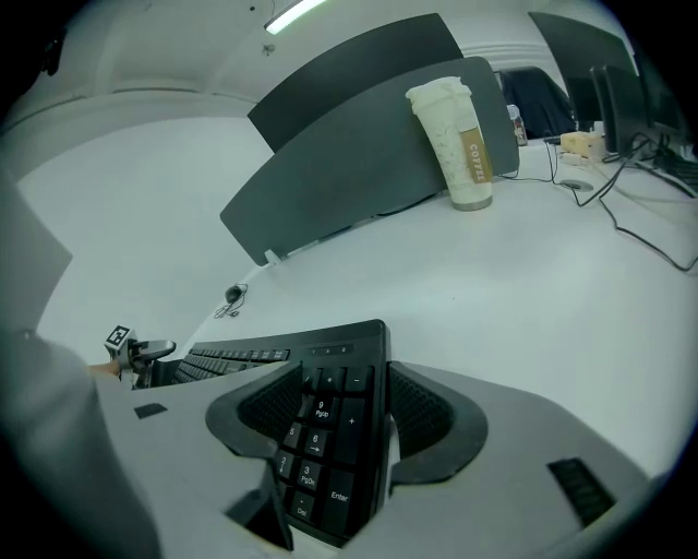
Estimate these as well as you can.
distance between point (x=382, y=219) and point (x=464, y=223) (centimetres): 19.5
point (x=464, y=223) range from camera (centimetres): 20.5
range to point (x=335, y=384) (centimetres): 10.3
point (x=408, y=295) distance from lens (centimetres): 16.0
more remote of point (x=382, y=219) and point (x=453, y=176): point (x=382, y=219)
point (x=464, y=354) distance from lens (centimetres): 9.2
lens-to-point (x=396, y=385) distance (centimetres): 8.9
